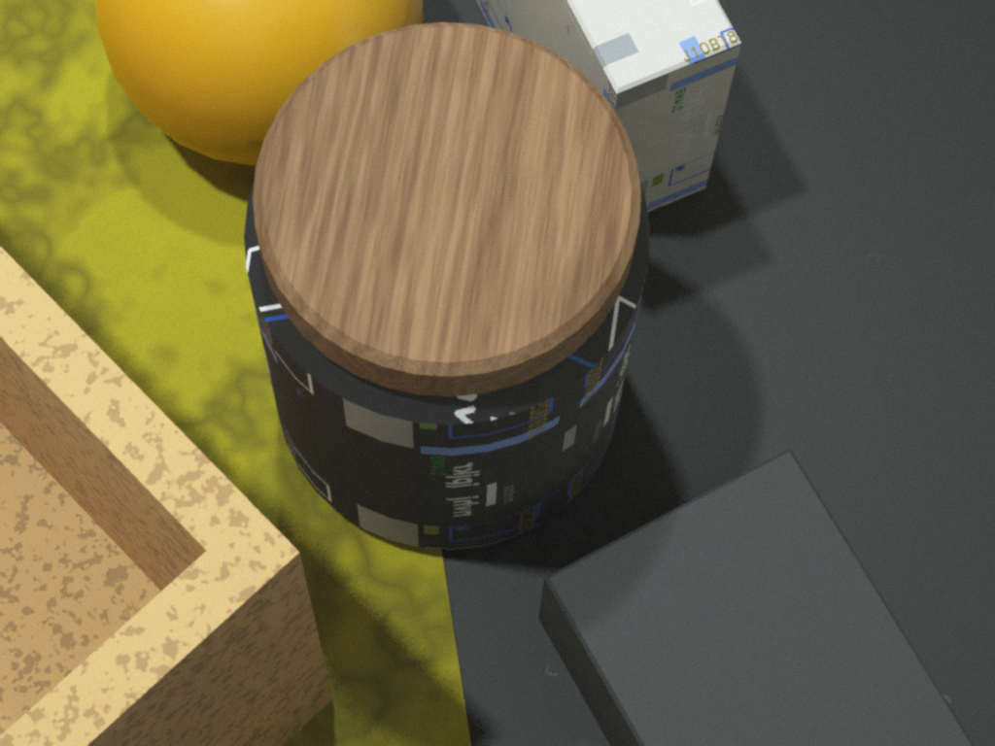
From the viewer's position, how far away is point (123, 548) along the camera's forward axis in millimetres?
513

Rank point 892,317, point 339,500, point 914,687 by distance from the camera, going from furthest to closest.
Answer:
point 892,317 → point 339,500 → point 914,687

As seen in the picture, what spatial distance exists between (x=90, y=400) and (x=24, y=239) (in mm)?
151

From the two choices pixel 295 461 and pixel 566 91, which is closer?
pixel 566 91

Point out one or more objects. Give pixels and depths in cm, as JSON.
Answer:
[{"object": "jar", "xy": [447, 280], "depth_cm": 42.5}]

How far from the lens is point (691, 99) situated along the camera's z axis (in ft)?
1.652

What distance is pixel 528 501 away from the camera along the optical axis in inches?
19.61

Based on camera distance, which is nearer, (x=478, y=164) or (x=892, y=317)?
(x=478, y=164)

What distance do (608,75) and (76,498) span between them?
0.153 metres

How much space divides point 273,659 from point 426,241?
8.6 cm

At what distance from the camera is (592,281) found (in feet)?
1.397

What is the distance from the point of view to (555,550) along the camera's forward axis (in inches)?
20.69

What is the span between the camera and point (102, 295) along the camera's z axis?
0.544 m

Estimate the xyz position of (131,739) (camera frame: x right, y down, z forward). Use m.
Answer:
(-0.064, 0.065, 0.406)

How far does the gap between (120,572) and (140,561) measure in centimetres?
1.4

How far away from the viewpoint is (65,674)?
20.07 inches

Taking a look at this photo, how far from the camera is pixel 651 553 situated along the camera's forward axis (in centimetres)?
48.8

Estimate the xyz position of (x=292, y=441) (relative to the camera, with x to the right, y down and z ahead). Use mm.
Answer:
(-45, 15, 507)
